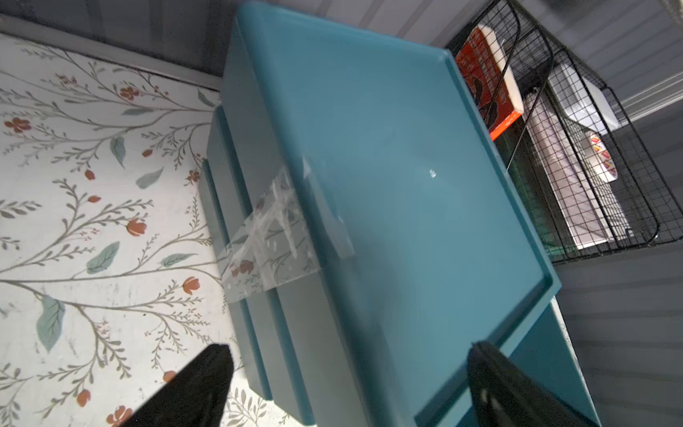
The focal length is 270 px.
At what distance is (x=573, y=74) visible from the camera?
15.91 inches

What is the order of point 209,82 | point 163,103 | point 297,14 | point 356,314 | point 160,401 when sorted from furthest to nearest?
point 209,82
point 163,103
point 297,14
point 356,314
point 160,401

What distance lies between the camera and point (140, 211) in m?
0.270

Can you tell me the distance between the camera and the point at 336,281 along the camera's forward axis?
0.350 ft

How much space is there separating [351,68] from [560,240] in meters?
0.457

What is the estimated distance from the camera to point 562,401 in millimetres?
209

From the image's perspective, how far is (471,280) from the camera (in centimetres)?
15.2

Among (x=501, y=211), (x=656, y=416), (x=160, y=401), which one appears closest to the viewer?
(x=160, y=401)

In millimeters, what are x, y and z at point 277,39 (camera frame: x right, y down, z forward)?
(-32, -82, 131)

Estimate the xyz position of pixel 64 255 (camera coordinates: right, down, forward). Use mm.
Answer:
(-237, 33, 234)

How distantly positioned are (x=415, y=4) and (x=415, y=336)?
0.369 meters

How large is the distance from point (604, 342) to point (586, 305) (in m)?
0.077

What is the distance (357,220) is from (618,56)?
636 millimetres

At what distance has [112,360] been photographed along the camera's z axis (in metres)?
0.231

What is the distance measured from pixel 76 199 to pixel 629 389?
1.003 m

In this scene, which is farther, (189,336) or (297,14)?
(189,336)

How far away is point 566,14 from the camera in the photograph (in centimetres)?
36.6

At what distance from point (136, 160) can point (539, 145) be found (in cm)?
57.6

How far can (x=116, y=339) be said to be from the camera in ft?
0.771

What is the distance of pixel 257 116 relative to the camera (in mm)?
129

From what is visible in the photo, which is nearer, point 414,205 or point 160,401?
point 160,401

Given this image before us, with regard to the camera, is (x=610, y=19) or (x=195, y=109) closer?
(x=195, y=109)

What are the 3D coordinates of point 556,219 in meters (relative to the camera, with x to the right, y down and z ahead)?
(0.355, 0.008, 0.438)
